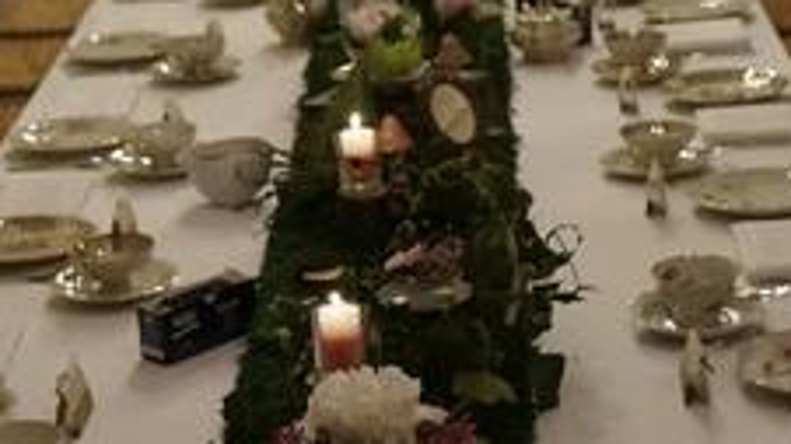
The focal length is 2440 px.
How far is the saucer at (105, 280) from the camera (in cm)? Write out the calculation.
Edges: (52, 280), (174, 280)
Physical size: about 17.5 cm
Apparent size = 174 - 52 = 122 px
Distance from the camera = focal length * physical size / apparent size = 2440 * 17.5 / 122 = 350.0 cm
